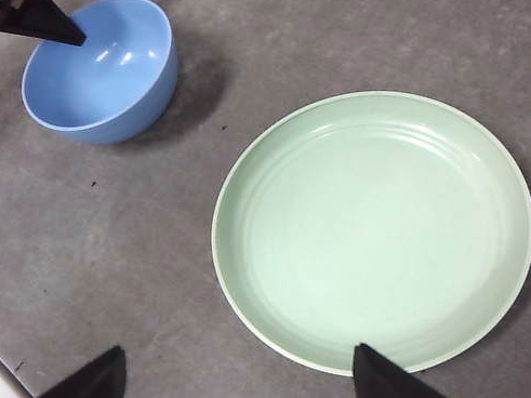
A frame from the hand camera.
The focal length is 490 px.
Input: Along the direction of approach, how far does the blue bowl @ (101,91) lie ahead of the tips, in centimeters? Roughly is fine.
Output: Estimated 36 centimeters.
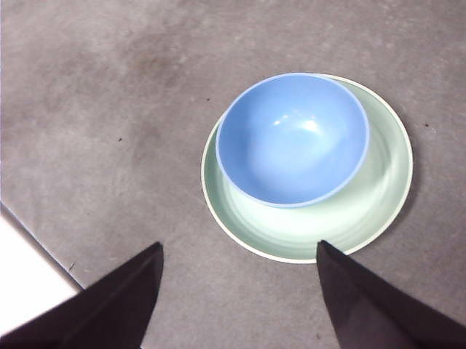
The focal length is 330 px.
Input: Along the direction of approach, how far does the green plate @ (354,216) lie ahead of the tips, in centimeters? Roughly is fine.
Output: Estimated 17 centimeters.
